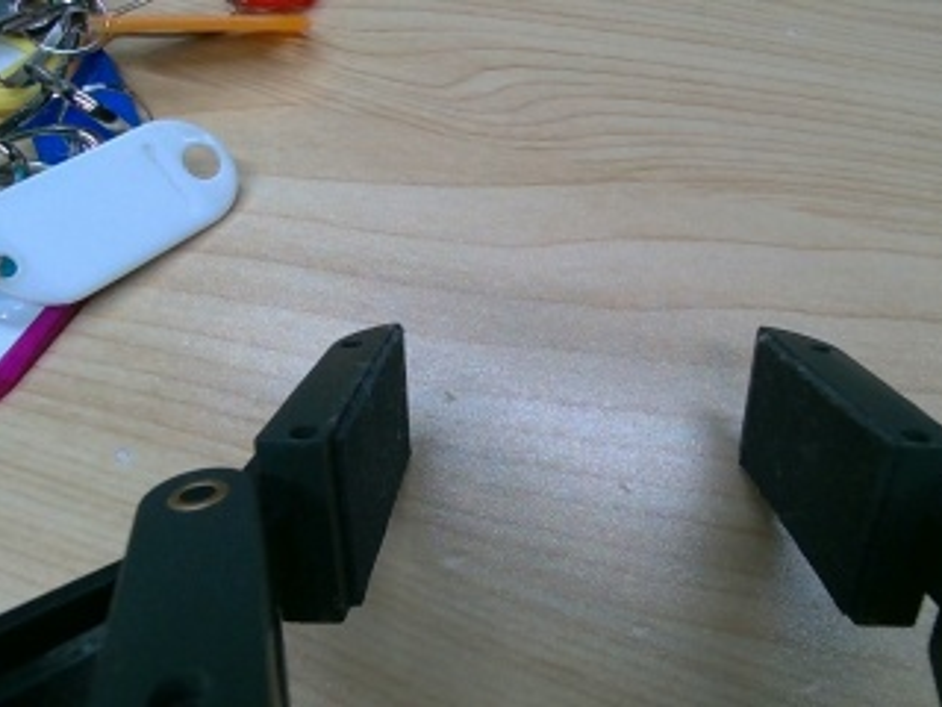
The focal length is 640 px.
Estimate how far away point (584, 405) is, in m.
0.11
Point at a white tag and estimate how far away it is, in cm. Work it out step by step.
Pixel: (95, 216)
Edges: (8, 262), (224, 154)
Size in pixels = sqrt((224 - 8)^2 + (262 - 154)^2) = 241 px
True size ≈ 4.3 cm
Depth = focal length * true size / size in pixels = 640 * 4.3 / 241 = 11.4 cm
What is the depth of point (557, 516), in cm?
10.5
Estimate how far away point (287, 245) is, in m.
0.13
